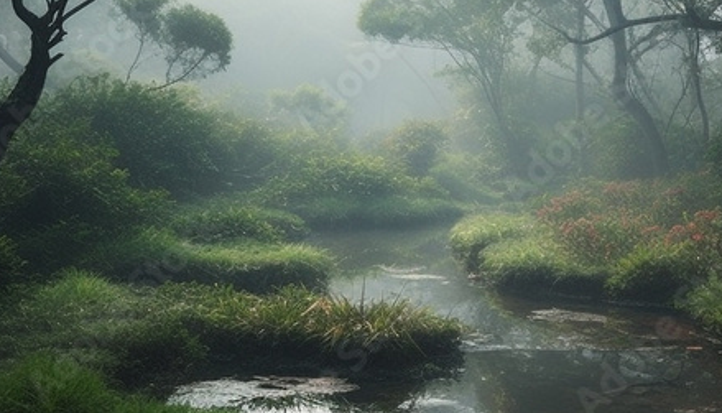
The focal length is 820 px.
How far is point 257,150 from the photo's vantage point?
1115 inches

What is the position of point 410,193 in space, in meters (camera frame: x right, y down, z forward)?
(1.63, -0.38, 26.23)

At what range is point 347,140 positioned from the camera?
128 feet

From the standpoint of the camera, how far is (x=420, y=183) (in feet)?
89.0

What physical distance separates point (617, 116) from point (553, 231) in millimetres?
14569

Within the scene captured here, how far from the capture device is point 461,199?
28.9 m

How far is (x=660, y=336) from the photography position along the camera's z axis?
34.0 ft

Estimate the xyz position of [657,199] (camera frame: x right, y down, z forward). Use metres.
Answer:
(6.75, -0.17, 18.11)

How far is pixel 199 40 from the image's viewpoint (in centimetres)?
2613

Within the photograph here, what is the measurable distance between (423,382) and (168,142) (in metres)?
14.4

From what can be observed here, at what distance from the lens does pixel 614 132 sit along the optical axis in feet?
87.0

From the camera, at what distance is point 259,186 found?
25.6 meters

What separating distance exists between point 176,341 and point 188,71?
18.9m

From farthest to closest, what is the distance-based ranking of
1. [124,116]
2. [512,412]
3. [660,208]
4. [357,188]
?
1. [357,188]
2. [124,116]
3. [660,208]
4. [512,412]

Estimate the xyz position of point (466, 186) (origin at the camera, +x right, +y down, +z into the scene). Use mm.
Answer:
(3893, -692, 29970)

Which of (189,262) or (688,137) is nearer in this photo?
(189,262)

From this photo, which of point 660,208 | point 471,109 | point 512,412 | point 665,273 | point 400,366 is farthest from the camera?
point 471,109

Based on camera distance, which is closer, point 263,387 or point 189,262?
point 263,387

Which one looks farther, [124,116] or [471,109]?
[471,109]

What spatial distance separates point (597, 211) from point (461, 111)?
21.4 meters

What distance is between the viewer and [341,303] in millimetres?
10328

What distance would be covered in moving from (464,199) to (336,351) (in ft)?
65.4

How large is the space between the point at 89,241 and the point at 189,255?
1.61 metres
